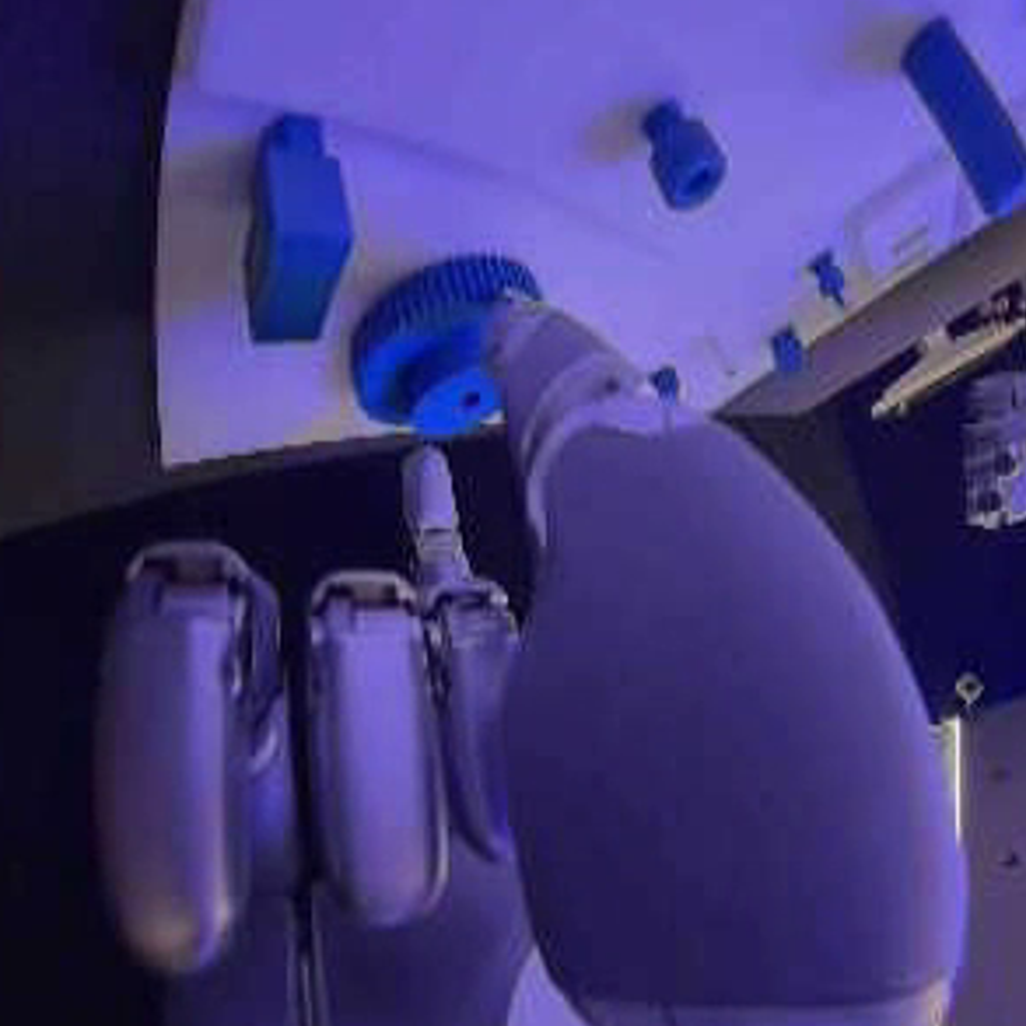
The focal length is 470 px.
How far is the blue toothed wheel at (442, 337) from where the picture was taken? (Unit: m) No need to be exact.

Maybe 0.11 m.

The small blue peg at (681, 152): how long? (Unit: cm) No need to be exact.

My estimate is 2 cm.

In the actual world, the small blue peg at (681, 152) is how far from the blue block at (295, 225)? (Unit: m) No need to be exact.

About 0.06 m, straight-line.

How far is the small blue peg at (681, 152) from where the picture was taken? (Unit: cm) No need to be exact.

Depth: 7 cm.

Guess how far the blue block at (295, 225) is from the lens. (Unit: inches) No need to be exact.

Somewhere near 2 in.

